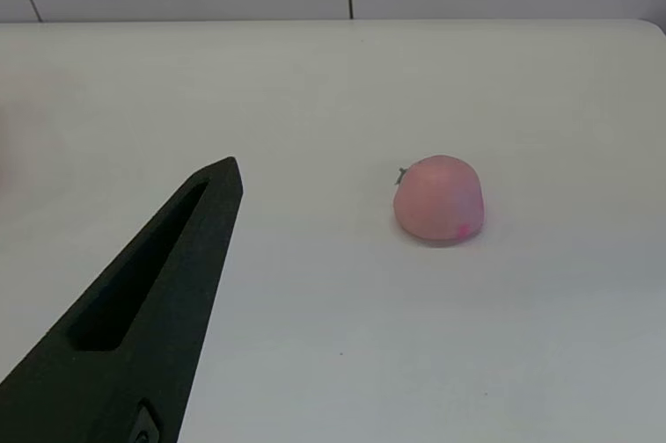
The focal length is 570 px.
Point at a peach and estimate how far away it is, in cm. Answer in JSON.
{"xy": [438, 197], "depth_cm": 38.0}
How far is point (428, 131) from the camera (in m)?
0.53
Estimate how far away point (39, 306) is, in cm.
36.8
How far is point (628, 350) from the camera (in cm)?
33.3
